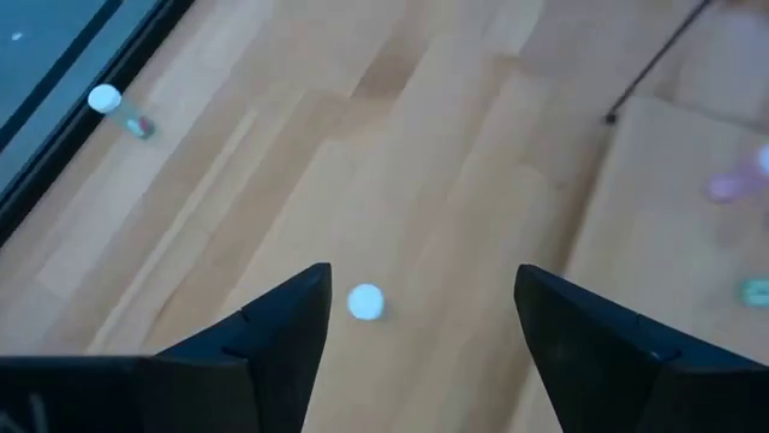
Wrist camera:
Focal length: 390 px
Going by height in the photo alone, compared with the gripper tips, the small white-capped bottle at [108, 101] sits higher.
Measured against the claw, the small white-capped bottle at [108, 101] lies left.
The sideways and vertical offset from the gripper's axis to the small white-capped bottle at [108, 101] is 0.275 meters left and 0.037 meters up.
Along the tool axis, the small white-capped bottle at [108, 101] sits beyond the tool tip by 0.281 meters.
